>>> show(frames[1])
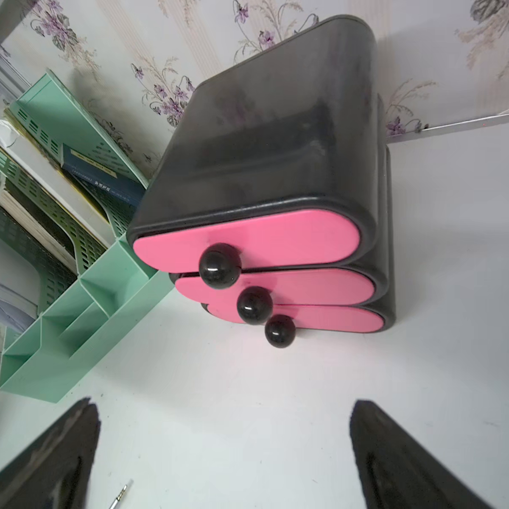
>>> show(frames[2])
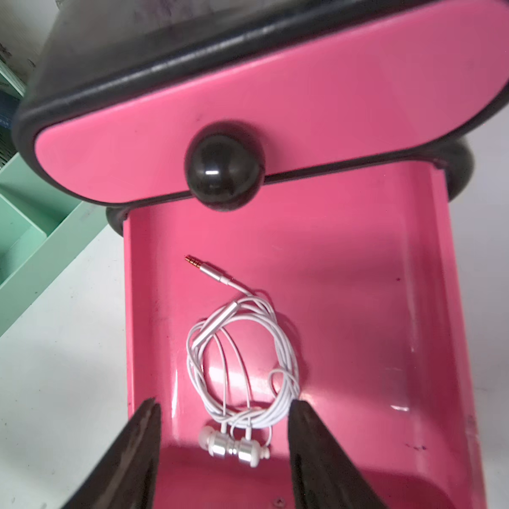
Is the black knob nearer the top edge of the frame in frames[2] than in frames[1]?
Yes.

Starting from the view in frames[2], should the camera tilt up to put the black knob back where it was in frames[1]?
Yes.

